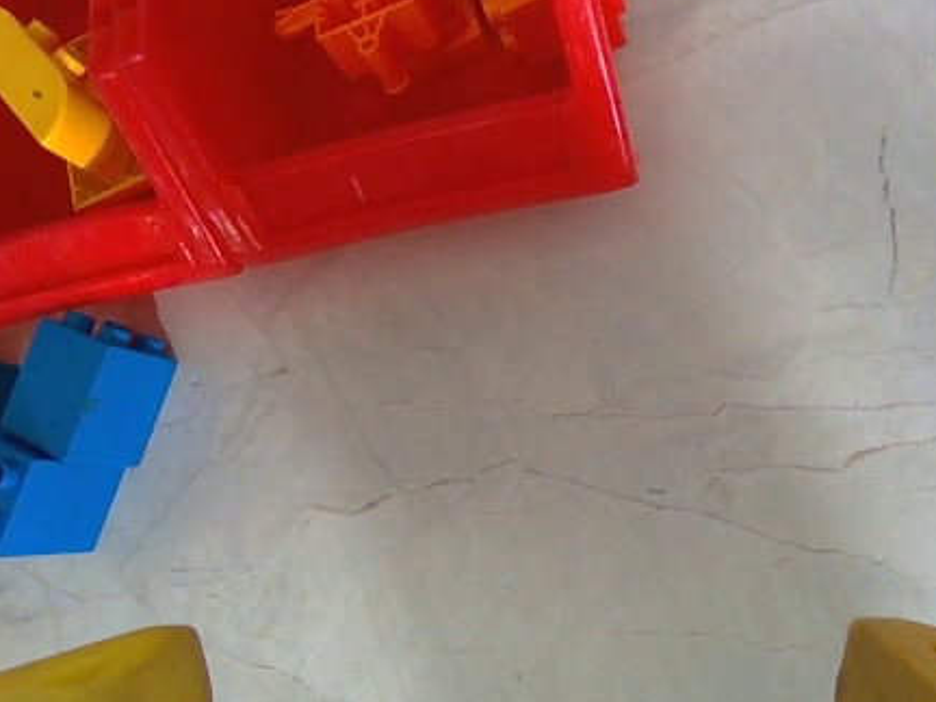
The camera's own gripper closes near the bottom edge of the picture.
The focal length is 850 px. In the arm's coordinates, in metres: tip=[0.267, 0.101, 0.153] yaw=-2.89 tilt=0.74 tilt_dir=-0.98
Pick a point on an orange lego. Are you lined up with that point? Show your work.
Orange lego: at (391, 11)
Spot straight below the gripper: (679, 596)
Offset right in the picture: about -0.065 m
Offset up in the picture: about 0.158 m
Picture right, in the arm's axes = (cos(yaw), sin(yaw)) = (cos(-2.89), sin(-2.89)) = (-0.969, -0.249)
Picture up, in the arm's axes = (-sin(yaw), cos(yaw)) = (0.249, -0.969)
Move = offset right * picture right + offset up * picture up = -0.065 * (-0.969, -0.249) + 0.158 * (0.249, -0.969) = (0.102, -0.137) m
New position = tip + move = (0.267, 0.101) + (0.102, -0.137) = (0.369, -0.036) m
Distance to move = sqrt(0.102^2 + (-0.137)^2) = 0.171 m
Lined up (within 0.02 m)? 0.171 >= 0.02, so no
